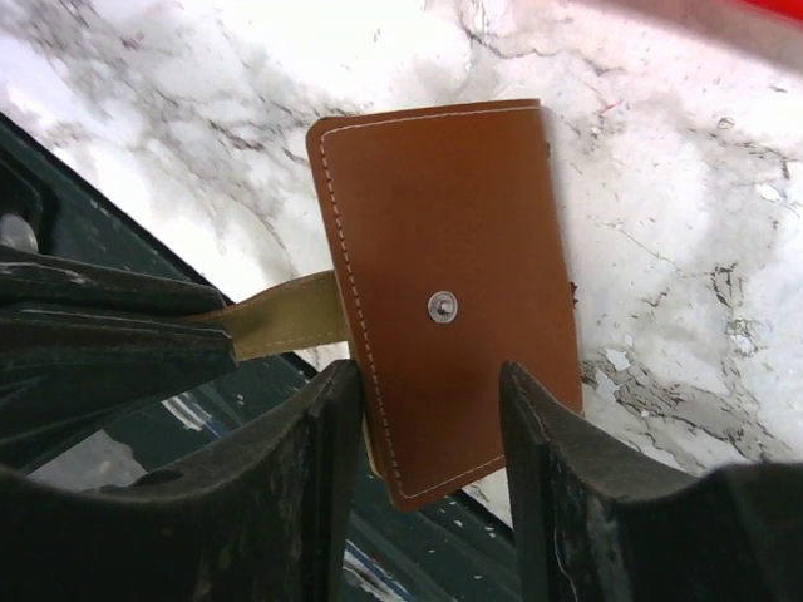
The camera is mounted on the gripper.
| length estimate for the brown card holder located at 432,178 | 106 millimetres |
